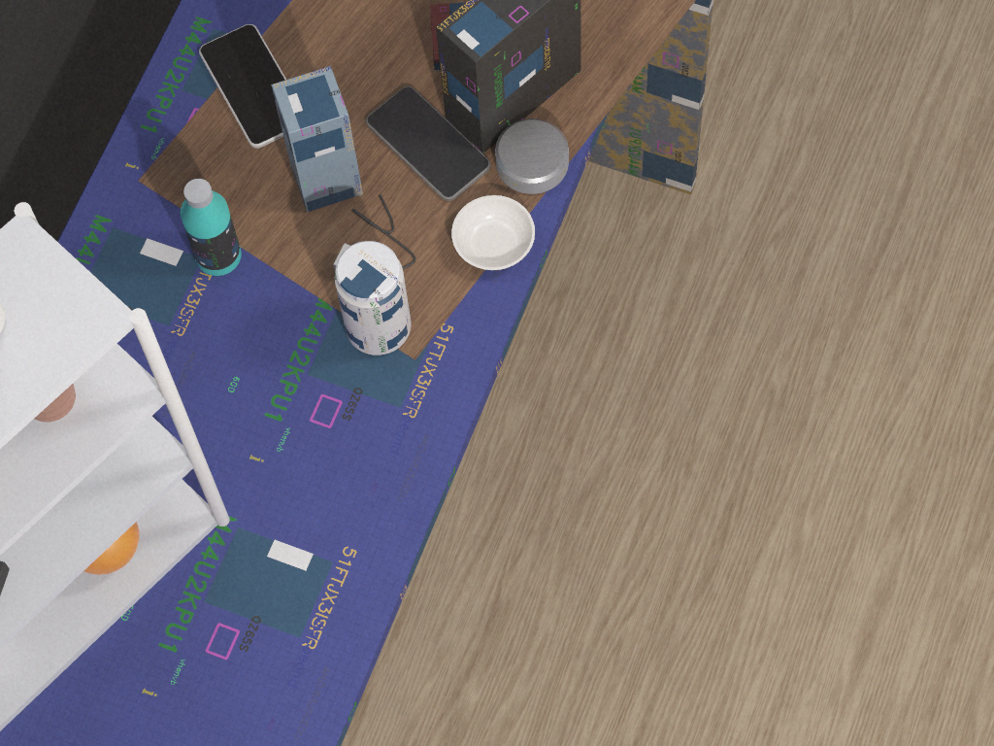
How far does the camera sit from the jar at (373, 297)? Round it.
Somewhere near 8 ft.

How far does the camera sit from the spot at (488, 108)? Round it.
Somewhere near 9 ft.

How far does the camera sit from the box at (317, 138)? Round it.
Somewhere near 8 ft.

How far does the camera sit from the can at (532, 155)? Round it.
Somewhere near 9 ft.

